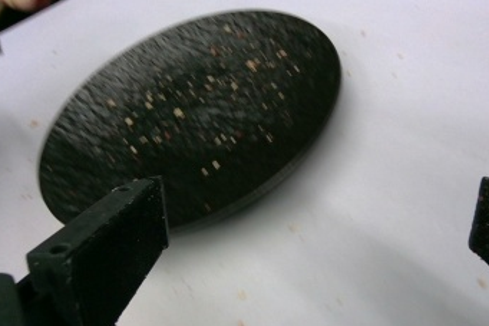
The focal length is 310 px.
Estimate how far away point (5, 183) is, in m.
0.233
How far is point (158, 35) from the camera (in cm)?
27.4
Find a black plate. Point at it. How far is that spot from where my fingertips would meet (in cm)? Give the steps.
Where the fingertips would meet: at (313, 184), depth ≈ 11.2 cm
Black plate: at (201, 112), depth ≈ 21.7 cm
Forward = object depth − fingertip depth = 21.7 − 11.2 = 10.5 cm
Right of the fingertips ≈ -7.0 cm
Down from the fingertips ≈ -4.2 cm
Distance = √(forward² + right² + down²) = √(10.5² + (-7.0)² + (-4.2)²) = 13.3 cm
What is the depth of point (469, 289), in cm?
12.6
